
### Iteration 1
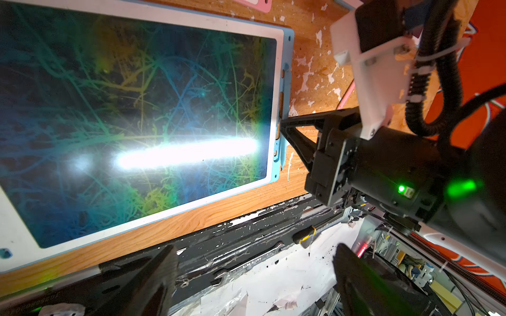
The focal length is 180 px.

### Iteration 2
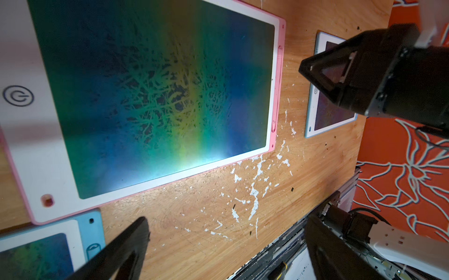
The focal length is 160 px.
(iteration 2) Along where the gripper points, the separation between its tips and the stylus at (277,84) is 19.4 cm.
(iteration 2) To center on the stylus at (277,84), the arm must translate right.
